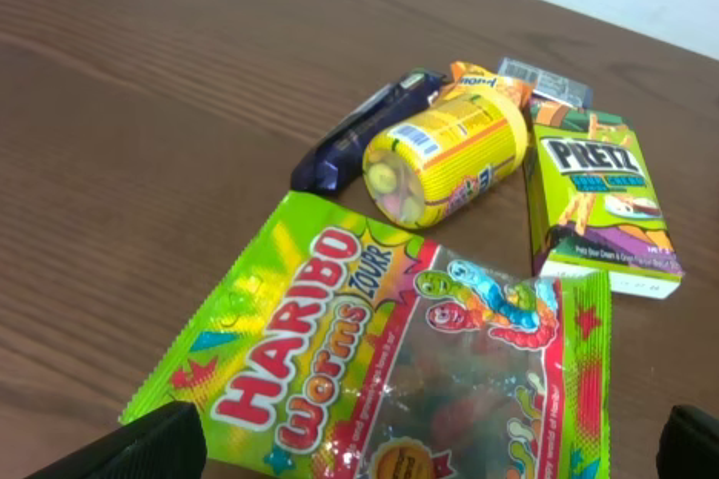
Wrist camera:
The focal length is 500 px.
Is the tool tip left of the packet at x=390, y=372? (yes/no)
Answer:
No.
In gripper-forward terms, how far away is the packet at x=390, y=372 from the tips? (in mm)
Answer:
The packet at x=390, y=372 lies ahead of the gripper tips, along the gripper axis, by 95 mm.
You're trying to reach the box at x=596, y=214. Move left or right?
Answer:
The lateral correction needed for the box at x=596, y=214 is to the right.
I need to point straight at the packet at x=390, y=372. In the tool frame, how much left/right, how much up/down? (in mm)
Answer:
The in-plane displacement from the gripper axis to the packet at x=390, y=372 amounts to 15 mm left and 63 mm down.
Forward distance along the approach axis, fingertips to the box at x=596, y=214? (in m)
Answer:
The gripper's remaining advance to be level with the box at x=596, y=214 is 0.194 m.
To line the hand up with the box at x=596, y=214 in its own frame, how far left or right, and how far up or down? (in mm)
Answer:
Aligning the claw with the box at x=596, y=214 in the gripper's frame takes 96 mm right and 31 mm down.
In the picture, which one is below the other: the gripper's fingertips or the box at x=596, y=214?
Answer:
The gripper's fingertips appear below the box at x=596, y=214 in the picture.
